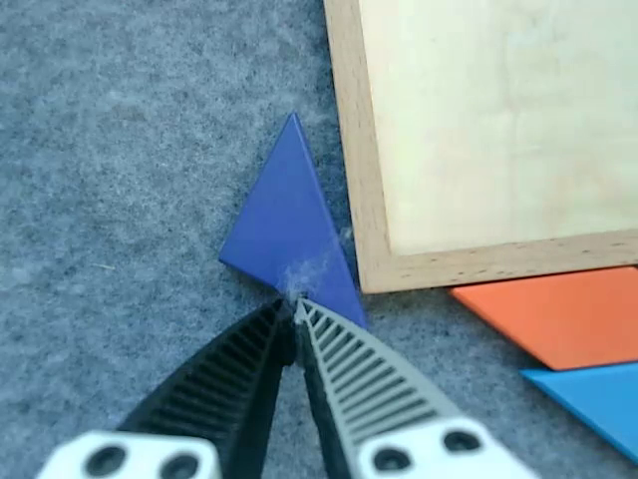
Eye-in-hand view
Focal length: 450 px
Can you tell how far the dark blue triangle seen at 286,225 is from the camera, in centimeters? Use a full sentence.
The depth of the dark blue triangle seen at 286,225 is 12.2 centimeters.
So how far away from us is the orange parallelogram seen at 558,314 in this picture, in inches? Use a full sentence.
The orange parallelogram seen at 558,314 has a depth from the camera of 4.5 inches.
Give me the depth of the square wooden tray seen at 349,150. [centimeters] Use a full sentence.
The square wooden tray seen at 349,150 lies at roughly 12.6 centimeters from the camera.
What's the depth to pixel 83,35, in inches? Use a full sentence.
Pixel 83,35 appears at a camera distance of 5.5 inches.
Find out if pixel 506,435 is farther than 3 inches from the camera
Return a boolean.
true
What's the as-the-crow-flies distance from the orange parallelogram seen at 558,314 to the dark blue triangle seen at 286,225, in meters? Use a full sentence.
In the real scene, the orange parallelogram seen at 558,314 and the dark blue triangle seen at 286,225 are separated by 0.073 meters, point to point.
